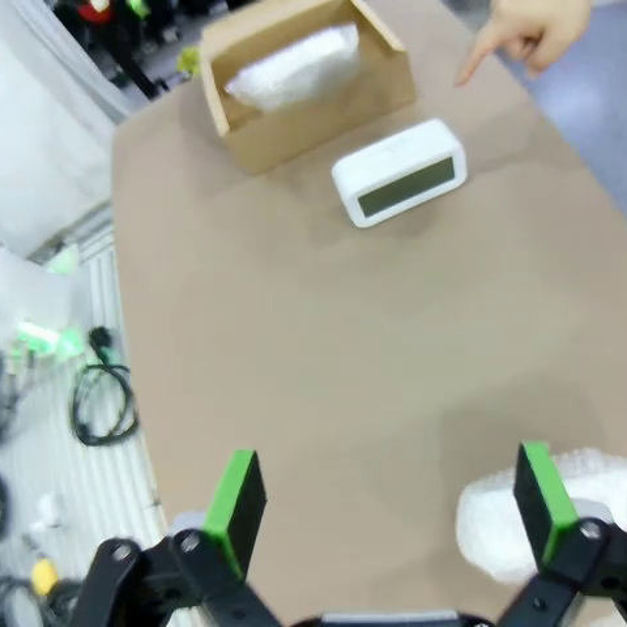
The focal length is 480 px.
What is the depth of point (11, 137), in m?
1.278
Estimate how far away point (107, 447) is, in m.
0.654
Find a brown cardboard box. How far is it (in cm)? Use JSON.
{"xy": [264, 137], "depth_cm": 53.5}
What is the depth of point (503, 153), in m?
0.525
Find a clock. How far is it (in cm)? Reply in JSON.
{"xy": [409, 169], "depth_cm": 46.1}
